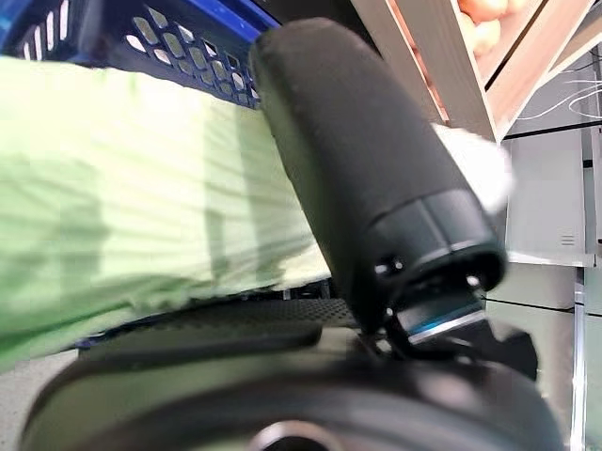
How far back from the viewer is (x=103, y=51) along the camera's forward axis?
11.66 inches

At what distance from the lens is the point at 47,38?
22.8 cm

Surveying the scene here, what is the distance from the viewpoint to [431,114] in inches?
16.89

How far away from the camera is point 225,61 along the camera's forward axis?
32.8cm

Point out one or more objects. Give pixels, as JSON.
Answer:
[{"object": "green leaves", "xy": [123, 187]}]

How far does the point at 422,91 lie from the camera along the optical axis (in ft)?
1.310

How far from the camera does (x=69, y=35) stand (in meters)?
0.253

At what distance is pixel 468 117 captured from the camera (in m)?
0.390

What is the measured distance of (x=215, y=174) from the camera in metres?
0.094

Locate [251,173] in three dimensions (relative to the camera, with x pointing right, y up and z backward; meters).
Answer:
(-0.016, 0.015, -0.095)
